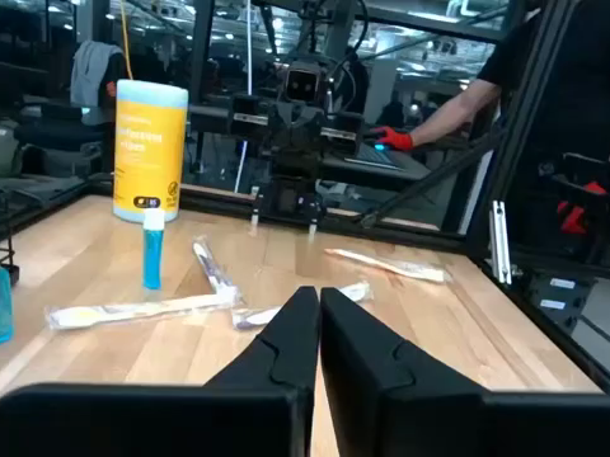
Between the spot at 328,74 and the spot at 146,43, the more distant from the lens is the spot at 146,43.
The estimated distance from the spot at 328,74 to the spot at 421,309 is thirty-five centimetres.
Depth-wise, of the spot at 214,24 and the spot at 475,288, the nearer is the spot at 475,288.
From the camera's viewpoint, the farther of the spot at 421,309 and the spot at 50,111 is the spot at 50,111.
The Euclidean distance from the spot at 50,111 to the spot at 214,24 measures one hundred twenty-five centimetres.
The image puts the spot at 13,337 at a depth of thirty-four centimetres.
